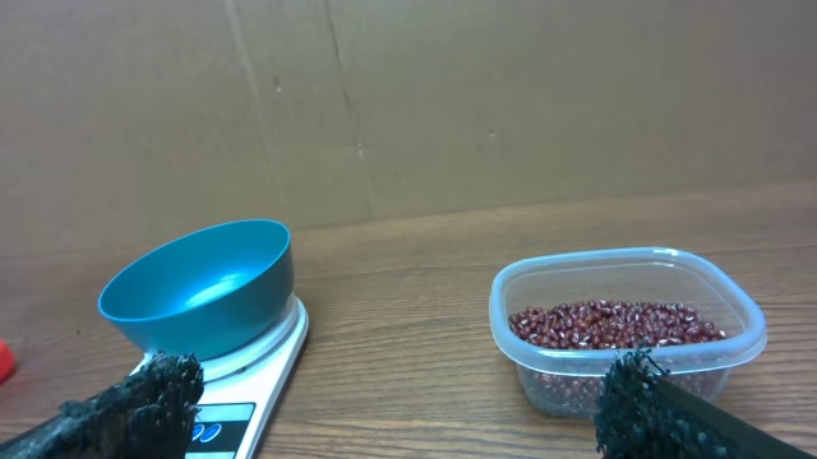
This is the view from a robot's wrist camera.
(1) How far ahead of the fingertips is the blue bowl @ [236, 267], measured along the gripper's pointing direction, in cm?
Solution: 32.3
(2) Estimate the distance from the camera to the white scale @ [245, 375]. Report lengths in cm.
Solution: 34.6
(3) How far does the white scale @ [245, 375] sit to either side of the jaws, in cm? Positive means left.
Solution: 13.5
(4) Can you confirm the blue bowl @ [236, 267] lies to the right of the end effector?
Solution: no
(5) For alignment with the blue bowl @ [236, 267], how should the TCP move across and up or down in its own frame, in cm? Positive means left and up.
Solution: (18.7, -15.7)
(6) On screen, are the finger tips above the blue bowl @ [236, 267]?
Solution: no
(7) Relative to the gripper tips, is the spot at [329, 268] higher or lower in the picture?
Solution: higher
